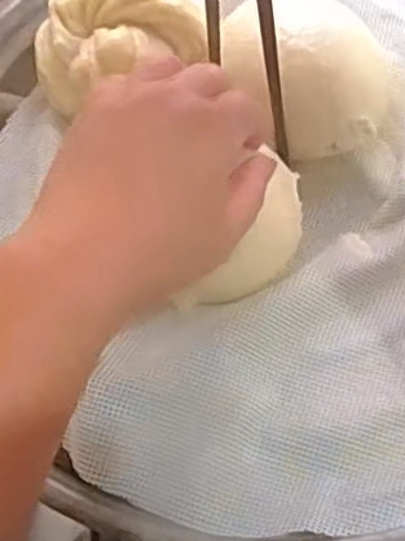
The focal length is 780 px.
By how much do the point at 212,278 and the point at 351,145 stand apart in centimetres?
10.8

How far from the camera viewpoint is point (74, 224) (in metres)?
0.269

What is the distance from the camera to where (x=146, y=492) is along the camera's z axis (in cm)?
33.6

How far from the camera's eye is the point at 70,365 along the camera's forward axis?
0.843ft

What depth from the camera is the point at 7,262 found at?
264 millimetres

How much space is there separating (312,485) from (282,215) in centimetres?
12.5

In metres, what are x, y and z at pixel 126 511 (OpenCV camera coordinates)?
(-0.033, 0.104, 0.329)

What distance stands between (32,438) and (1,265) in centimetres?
5.8

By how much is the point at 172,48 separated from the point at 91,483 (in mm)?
222

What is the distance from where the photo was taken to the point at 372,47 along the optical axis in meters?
0.397

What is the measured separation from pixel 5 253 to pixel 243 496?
15.1 centimetres

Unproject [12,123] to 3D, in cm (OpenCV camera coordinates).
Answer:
(-10.4, -7.9, 44.2)

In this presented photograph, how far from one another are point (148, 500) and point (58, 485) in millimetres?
39

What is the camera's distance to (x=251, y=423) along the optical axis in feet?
1.165

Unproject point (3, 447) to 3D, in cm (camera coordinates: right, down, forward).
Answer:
(-6.1, 5.5, 24.1)

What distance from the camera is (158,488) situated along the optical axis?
337 mm

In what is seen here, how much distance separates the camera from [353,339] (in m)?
0.365

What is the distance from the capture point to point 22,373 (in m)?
0.249
